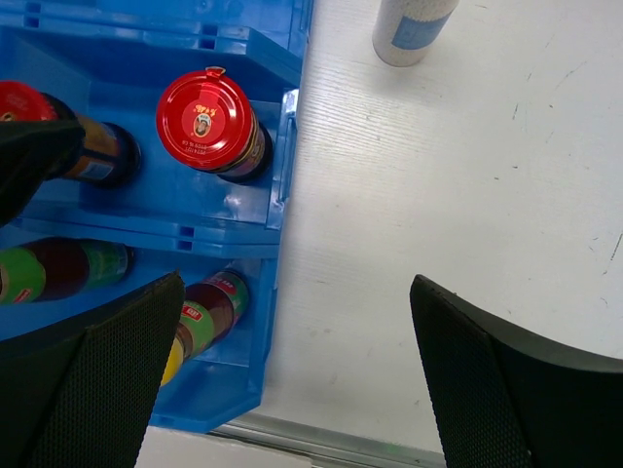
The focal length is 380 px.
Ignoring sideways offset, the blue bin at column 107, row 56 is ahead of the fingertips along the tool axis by 24.1 cm.
